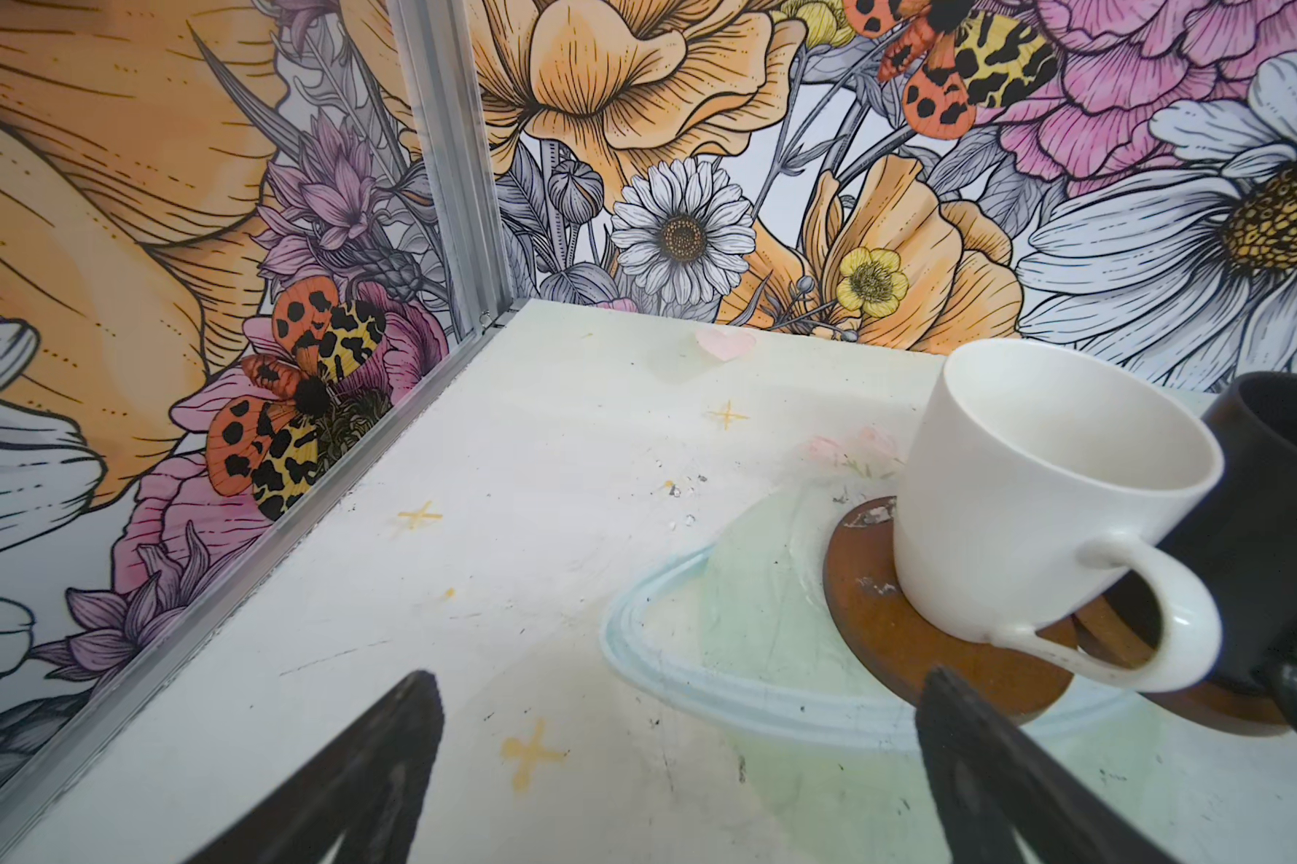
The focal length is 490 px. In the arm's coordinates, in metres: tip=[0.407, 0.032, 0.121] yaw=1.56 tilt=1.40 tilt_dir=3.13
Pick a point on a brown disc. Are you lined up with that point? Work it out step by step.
Brown disc: at (871, 629)
Going straight down, the gripper lands: below the image
Gap right in the image ≈ 0.090 m
Gap up in the image ≈ 0.077 m
Image right, in the arm's axes = (cos(yaw), sin(yaw)) = (cos(1.56), sin(1.56)) = (0.011, 1.000)
Image up, in the arm's axes = (-sin(yaw), cos(yaw)) = (-1.000, 0.011)
Move = gap right × image right + gap up × image up = 0.090 × (0.011, 1.000) + 0.077 × (-1.000, 0.011) = (-0.076, 0.091) m
New position = tip + move = (0.407, 0.032) + (-0.076, 0.091) = (0.331, 0.123) m
Length of the move = √((-0.076)² + 0.091²) = 0.119 m
Lined up (within 0.02 m)? 0.119 ≥ 0.02, so no
